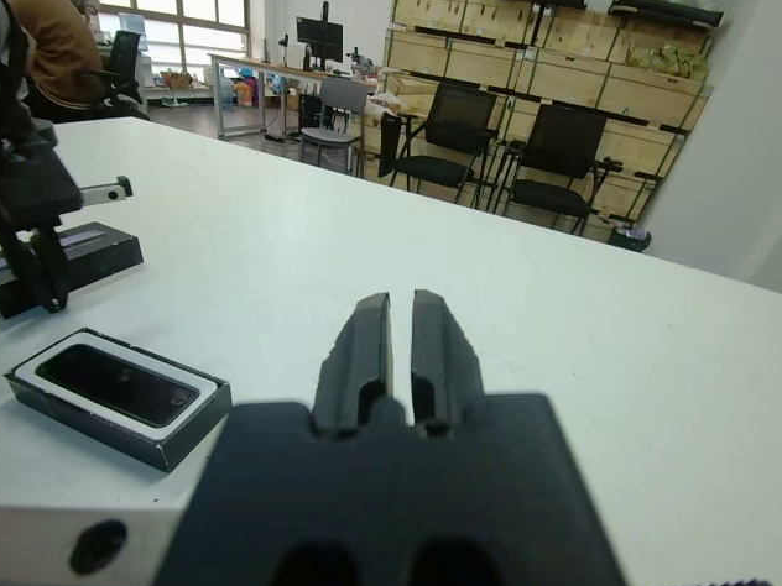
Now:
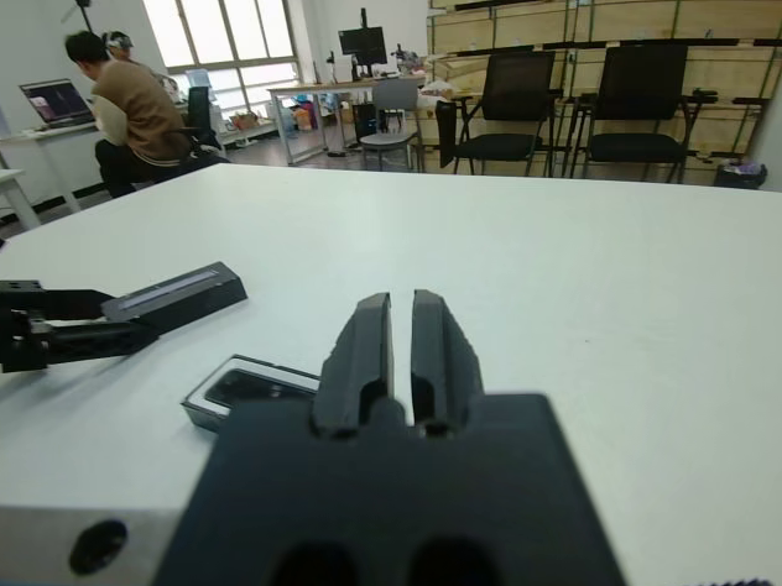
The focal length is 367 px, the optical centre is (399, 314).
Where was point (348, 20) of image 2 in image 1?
[308, 9]
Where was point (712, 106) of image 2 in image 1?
[617, 175]
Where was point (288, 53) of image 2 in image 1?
[240, 24]
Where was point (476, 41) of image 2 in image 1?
[430, 66]
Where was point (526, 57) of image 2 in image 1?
[472, 94]
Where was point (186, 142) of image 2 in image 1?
[101, 87]
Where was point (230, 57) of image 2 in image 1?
[174, 11]
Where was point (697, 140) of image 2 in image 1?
[600, 201]
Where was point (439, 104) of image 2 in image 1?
[386, 116]
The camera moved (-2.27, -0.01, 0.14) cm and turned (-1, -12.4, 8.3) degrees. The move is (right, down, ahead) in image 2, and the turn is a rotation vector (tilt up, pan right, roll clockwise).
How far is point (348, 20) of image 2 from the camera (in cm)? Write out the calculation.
Match in image 1: (308, 9)
Lens distortion: small
With the camera's turn undone = (308, 9) rotated by (1, 12.4, -8.3) degrees = (346, 21)
Disparity in x = 346 - 348 = -2 px, too small to triangulate
Depth by eye ~ 393.0 cm
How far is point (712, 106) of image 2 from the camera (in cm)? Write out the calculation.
Match in image 1: (617, 175)
Lens distortion: small
With the camera's turn undone = (617, 175) rotated by (1, 12.4, -8.3) degrees = (716, 101)
Disparity in y = 101 - 106 = -5 px, too small to triangulate
Depth by eye ~ 208.6 cm
